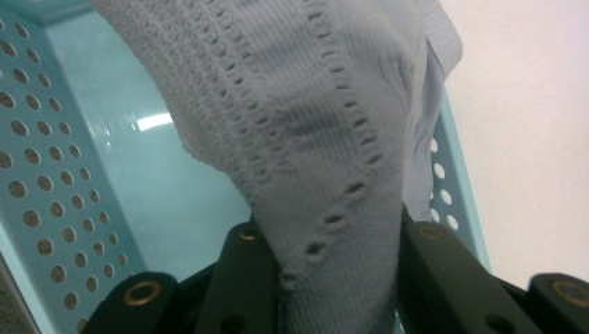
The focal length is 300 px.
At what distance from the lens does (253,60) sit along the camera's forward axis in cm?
7.1

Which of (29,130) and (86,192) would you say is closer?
(29,130)

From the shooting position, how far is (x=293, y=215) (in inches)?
2.77

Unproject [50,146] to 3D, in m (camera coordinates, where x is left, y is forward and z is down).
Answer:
(0.136, 0.167, -0.011)

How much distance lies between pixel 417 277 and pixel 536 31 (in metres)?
0.26

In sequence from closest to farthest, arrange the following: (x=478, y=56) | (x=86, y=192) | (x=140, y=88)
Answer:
(x=86, y=192) → (x=140, y=88) → (x=478, y=56)

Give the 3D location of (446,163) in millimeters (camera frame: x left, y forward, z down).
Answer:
(-76, 150, -2)

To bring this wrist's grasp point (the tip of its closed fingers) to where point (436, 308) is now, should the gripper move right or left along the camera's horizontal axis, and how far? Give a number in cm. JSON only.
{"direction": "right", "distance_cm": 1.7}

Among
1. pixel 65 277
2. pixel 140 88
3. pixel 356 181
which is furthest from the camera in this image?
pixel 140 88

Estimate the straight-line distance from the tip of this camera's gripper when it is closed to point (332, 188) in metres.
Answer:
0.04

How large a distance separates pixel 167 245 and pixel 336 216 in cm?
18.8

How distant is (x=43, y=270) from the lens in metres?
0.14

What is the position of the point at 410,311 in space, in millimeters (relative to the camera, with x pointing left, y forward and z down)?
(-27, 70, 33)

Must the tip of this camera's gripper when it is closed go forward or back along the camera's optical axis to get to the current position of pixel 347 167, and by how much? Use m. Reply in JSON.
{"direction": "back", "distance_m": 0.044}

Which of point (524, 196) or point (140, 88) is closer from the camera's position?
point (140, 88)

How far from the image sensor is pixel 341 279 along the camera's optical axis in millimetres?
70

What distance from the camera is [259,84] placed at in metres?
0.07

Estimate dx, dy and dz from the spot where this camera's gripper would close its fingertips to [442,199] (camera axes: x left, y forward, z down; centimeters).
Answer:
(-7.1, 5.1, 1.0)

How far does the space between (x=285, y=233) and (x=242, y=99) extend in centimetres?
3.3

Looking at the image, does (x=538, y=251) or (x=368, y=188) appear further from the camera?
(x=538, y=251)

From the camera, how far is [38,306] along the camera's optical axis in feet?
0.44

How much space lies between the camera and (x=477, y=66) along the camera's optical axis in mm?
229

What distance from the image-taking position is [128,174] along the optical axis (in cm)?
21.0

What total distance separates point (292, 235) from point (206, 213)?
0.16 metres

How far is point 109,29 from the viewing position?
7.81 inches

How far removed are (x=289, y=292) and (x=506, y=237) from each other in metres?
0.26

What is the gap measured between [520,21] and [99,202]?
1.075 feet
